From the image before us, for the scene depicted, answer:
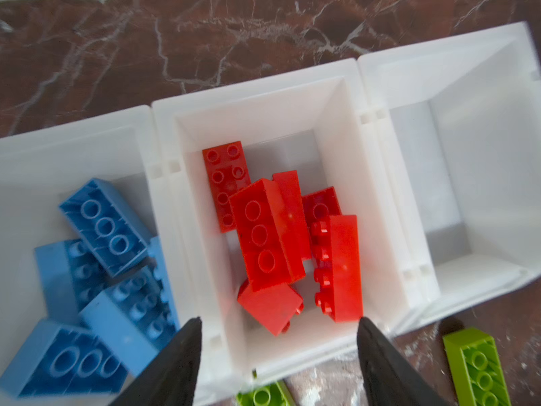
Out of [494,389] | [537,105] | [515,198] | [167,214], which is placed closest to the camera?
[167,214]

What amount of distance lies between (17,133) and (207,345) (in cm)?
23.0

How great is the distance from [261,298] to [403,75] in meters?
0.18

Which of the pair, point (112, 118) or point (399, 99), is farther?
point (399, 99)

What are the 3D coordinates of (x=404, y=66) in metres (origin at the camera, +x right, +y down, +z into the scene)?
(0.084, -0.080, 0.140)

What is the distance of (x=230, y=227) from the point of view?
0.593 ft

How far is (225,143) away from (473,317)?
0.27 metres

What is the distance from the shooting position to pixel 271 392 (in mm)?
174

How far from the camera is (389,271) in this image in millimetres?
135

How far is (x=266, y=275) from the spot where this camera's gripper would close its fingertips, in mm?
53

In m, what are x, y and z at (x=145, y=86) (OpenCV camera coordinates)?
(-0.110, -0.096, 0.205)

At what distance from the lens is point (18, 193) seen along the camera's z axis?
0.15 meters

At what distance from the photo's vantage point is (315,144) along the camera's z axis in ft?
0.68

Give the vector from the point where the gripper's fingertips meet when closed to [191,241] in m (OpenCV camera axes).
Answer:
(-0.044, -0.032, 0.027)

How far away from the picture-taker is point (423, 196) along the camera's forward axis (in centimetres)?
21.0

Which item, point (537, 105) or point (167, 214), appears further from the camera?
point (537, 105)

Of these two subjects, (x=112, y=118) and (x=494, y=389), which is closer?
(x=112, y=118)

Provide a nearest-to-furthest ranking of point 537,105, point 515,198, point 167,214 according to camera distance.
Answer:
point 167,214
point 537,105
point 515,198

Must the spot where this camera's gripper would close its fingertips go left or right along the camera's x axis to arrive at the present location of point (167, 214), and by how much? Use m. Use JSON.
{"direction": "left", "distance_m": 0.057}

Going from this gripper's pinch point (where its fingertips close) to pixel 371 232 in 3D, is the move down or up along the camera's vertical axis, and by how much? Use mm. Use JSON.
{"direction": "up", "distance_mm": 33}

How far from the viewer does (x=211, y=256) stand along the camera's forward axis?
0.430 ft

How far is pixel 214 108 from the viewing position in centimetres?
12.8

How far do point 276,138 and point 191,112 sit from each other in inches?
3.59

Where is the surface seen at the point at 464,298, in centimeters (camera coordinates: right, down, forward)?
(14.9, 6.9, 17.0)

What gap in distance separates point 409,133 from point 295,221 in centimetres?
14.5

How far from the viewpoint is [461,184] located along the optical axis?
208 millimetres

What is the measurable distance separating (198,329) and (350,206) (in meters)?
0.13
